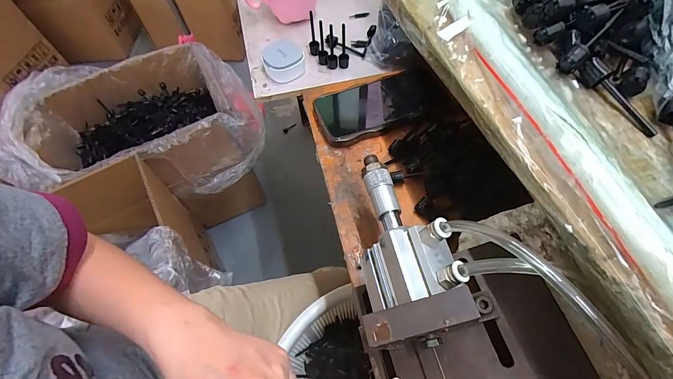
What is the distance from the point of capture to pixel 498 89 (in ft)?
0.759

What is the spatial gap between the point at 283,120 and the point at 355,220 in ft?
3.567

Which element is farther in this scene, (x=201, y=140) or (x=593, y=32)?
(x=201, y=140)

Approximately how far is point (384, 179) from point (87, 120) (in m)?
1.057

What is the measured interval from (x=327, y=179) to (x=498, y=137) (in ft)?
0.649

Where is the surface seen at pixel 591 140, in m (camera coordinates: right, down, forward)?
(0.148, -0.028, 0.190)

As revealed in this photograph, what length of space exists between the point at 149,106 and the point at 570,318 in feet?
3.405

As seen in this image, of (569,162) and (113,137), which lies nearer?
(569,162)

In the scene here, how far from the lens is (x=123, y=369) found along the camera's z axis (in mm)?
317

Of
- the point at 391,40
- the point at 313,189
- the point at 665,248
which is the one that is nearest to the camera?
the point at 665,248

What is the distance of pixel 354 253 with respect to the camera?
1.081 ft

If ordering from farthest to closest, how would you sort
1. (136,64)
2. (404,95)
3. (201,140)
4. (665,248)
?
(136,64), (201,140), (404,95), (665,248)

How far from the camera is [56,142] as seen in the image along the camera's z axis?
2.747 ft

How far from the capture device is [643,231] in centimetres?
16.3

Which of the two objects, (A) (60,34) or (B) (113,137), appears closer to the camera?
(B) (113,137)

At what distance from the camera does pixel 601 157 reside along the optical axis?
184 millimetres

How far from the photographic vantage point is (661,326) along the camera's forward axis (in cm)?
15.3

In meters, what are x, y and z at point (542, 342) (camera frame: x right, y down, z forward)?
(0.148, 0.109, 0.235)

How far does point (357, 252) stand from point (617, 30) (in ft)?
0.882

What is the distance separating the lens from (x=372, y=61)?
1.531 feet

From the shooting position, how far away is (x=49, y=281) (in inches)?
9.86

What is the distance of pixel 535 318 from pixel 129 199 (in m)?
0.893

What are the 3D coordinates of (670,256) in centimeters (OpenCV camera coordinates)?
(15.7, 3.2, 15.4)
